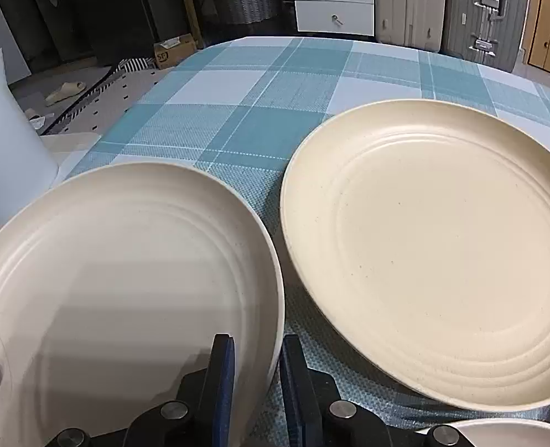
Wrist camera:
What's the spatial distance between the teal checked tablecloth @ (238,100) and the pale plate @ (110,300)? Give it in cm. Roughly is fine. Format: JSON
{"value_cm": 20}
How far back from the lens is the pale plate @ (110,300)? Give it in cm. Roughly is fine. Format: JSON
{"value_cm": 16}
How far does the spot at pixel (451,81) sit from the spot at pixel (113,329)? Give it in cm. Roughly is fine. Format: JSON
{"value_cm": 36}
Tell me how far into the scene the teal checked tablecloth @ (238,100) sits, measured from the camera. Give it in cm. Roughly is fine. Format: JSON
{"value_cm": 28}
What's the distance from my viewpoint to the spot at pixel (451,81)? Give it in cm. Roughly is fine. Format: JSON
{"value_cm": 29}
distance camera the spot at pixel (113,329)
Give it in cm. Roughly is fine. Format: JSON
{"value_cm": 15}
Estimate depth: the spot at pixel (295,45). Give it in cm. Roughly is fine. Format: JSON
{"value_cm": 37}
